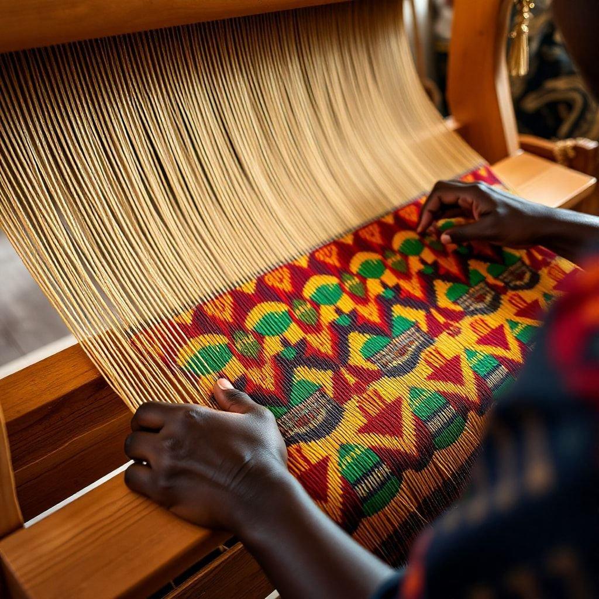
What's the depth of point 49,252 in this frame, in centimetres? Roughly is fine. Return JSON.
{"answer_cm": 90}
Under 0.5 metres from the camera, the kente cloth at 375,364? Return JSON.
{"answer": false}
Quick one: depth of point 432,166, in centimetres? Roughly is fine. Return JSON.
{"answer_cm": 117}
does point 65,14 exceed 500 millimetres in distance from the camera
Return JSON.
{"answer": true}
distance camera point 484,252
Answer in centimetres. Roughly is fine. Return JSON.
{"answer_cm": 105}
